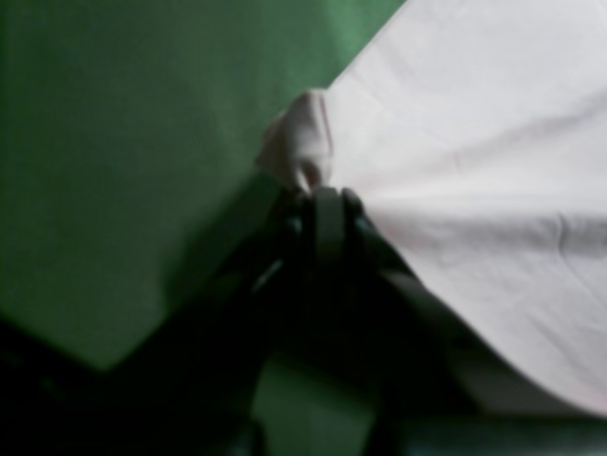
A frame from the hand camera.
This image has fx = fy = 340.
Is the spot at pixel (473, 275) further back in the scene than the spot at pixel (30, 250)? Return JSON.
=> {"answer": true}
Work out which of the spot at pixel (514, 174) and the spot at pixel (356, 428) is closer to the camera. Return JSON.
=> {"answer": "spot at pixel (356, 428)"}
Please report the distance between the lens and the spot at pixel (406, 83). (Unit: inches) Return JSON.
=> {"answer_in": 8.3}
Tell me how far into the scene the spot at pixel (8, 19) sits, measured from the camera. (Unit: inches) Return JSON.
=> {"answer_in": 6.1}
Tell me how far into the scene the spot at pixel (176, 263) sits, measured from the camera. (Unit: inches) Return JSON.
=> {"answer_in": 6.1}
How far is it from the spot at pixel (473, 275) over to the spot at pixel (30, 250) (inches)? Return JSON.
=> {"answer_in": 8.5}
